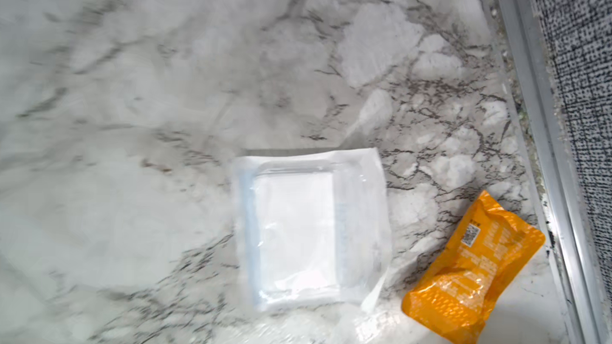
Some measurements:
the orange packet real-world length: 96 mm
required jaw opening for the orange packet: 51 mm
